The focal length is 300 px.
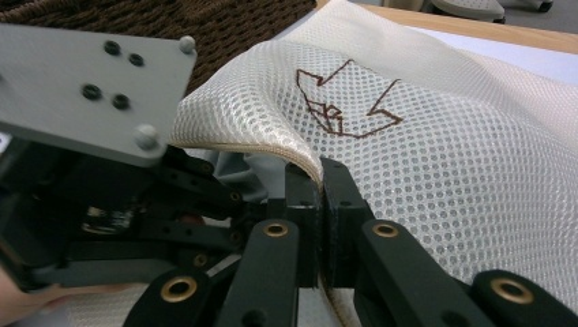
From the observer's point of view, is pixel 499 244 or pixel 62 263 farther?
pixel 499 244

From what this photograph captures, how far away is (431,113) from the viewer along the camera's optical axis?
0.530 feet

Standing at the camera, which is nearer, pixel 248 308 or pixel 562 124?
pixel 248 308

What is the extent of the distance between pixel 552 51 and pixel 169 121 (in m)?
0.385

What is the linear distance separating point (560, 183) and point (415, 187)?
97 mm

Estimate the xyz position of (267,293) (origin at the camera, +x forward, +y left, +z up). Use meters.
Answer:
(0.063, 0.004, -0.028)

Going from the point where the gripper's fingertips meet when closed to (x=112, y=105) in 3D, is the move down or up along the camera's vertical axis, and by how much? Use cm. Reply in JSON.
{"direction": "up", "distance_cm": 2.0}

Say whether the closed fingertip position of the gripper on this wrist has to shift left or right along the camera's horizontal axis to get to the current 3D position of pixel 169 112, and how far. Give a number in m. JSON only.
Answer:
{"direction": "left", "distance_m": 0.039}

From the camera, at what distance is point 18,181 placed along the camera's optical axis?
3.01 inches

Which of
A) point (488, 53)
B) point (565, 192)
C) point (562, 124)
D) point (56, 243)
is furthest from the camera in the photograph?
point (488, 53)

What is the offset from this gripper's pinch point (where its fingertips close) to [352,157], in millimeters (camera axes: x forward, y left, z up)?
(39, -24, 10)

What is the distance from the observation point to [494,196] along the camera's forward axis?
14.5 centimetres

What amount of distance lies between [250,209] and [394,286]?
9.9 cm

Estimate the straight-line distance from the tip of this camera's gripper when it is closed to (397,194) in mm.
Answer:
50

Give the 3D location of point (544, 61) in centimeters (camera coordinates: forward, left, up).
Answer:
(28.7, -25.0, 9.9)

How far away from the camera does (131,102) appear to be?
0.230 feet

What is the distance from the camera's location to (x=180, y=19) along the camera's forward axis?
0.274 metres

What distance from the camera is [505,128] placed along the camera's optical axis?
0.158 metres

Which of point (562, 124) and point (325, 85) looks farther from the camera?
point (562, 124)

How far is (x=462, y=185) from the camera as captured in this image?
0.141 m

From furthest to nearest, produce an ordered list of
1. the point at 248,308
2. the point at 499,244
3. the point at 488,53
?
the point at 488,53 → the point at 499,244 → the point at 248,308

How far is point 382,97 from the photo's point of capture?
175 mm

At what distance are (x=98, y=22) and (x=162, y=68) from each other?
196mm

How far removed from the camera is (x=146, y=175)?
85 millimetres

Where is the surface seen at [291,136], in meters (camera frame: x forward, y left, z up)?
(0.123, -0.001, 0.011)

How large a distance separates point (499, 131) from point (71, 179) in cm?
18.8

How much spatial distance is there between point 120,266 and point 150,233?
1.00 inches
